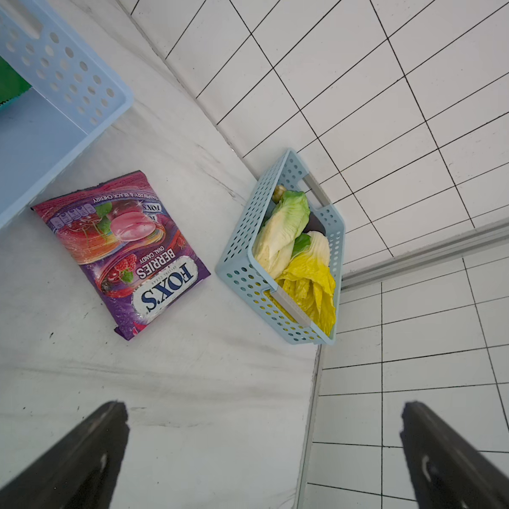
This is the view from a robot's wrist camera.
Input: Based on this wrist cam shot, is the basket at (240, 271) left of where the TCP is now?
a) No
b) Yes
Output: b)
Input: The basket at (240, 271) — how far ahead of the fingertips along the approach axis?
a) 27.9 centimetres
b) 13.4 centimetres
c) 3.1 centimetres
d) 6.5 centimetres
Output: a)
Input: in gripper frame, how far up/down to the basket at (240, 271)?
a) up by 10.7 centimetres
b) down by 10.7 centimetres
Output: b)
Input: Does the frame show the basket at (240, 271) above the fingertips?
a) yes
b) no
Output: a)
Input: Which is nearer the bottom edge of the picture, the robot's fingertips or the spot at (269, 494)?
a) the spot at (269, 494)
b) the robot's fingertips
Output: a)
